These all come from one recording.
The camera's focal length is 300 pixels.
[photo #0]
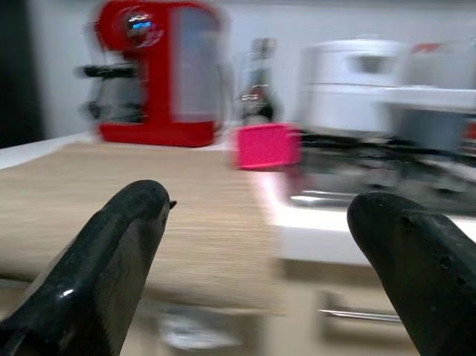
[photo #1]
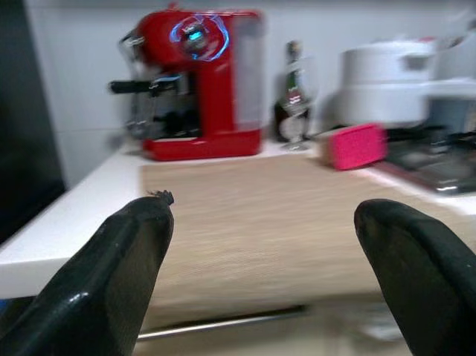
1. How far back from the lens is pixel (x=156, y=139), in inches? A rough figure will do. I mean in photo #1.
23 in.
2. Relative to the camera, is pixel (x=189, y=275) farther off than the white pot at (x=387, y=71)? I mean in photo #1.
Nope.
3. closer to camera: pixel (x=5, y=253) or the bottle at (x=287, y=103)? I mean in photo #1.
Pixel (x=5, y=253).
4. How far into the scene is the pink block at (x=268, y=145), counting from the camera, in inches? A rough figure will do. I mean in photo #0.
17 in.
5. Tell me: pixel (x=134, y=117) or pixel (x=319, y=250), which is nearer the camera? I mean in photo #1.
Pixel (x=319, y=250).
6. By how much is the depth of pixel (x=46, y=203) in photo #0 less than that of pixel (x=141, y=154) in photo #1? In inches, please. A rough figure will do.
14 in.
